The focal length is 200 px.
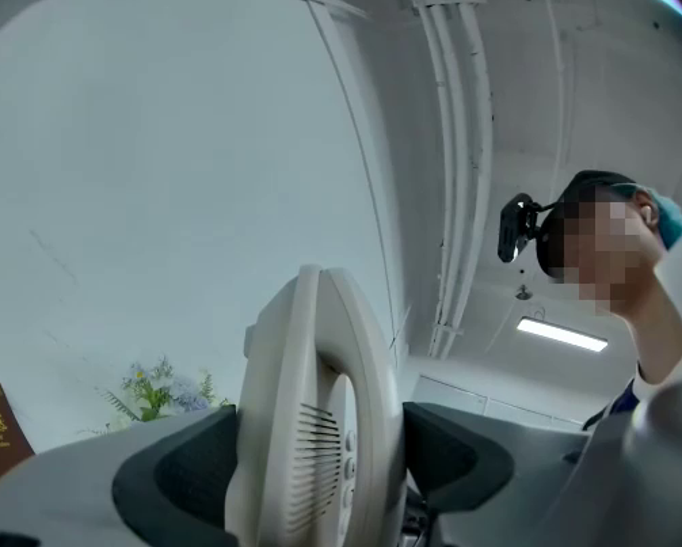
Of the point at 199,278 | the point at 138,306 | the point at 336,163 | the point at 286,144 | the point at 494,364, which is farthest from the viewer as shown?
the point at 494,364

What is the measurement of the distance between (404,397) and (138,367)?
3281mm

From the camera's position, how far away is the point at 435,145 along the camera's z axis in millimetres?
2166

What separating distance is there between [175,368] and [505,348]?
375.5 centimetres

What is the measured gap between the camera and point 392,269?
1.657 meters

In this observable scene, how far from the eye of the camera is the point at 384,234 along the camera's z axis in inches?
54.92

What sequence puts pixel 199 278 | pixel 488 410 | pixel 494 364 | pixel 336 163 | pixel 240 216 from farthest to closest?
pixel 494 364
pixel 488 410
pixel 336 163
pixel 240 216
pixel 199 278

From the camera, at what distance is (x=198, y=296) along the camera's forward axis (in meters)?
0.399

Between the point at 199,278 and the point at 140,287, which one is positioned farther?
the point at 199,278

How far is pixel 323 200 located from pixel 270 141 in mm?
298

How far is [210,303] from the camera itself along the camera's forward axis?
0.422m

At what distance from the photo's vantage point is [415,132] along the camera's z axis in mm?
1784

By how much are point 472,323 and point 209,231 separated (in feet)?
12.818

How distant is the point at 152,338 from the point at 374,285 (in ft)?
4.082

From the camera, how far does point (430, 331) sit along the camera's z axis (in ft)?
11.356

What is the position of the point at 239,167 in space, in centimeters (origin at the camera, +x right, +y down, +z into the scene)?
(-25.2, -28.0, 47.0)

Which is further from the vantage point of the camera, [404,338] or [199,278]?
[404,338]

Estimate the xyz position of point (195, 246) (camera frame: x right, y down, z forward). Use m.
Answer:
(-0.324, -0.070, 0.400)

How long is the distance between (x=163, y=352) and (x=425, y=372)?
345.4 centimetres

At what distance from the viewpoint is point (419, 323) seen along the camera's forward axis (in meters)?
3.483

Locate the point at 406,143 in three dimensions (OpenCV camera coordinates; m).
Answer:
(0.555, -1.099, 1.601)

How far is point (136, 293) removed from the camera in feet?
0.887

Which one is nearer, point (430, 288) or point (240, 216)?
point (240, 216)
